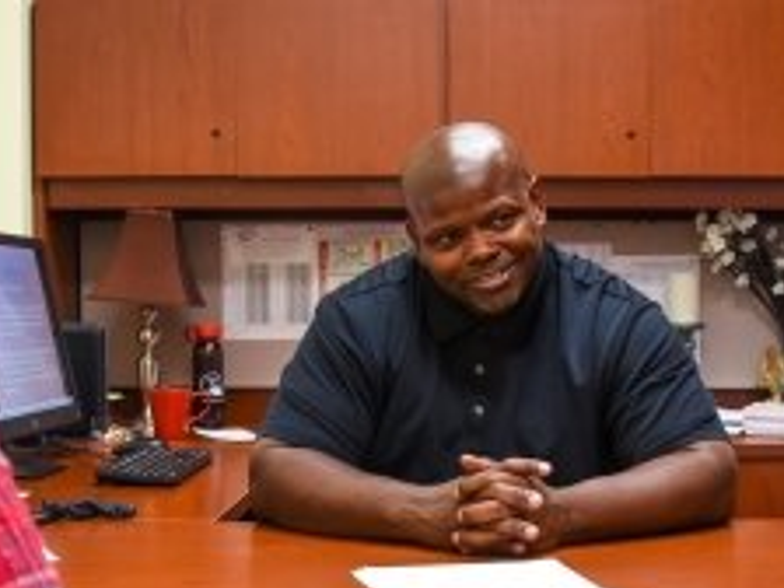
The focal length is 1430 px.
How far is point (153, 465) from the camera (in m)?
2.551
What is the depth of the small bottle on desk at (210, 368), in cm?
365.2
